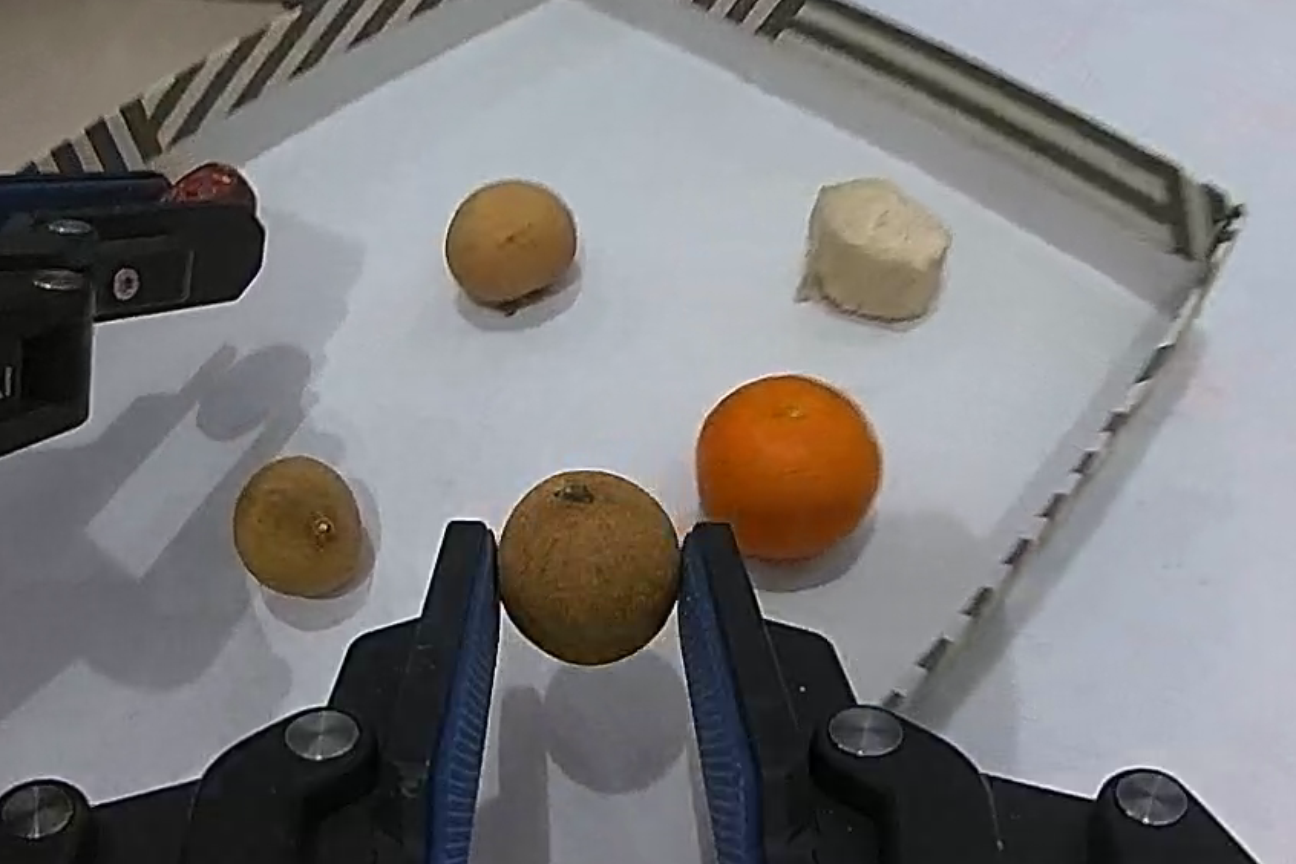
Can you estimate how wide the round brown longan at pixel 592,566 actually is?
About 2.2 centimetres.
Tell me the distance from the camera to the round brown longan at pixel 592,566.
About 11.0 centimetres.
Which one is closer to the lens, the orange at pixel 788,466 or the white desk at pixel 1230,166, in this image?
The orange.
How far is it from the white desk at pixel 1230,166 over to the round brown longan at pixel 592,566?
About 22.9 centimetres.
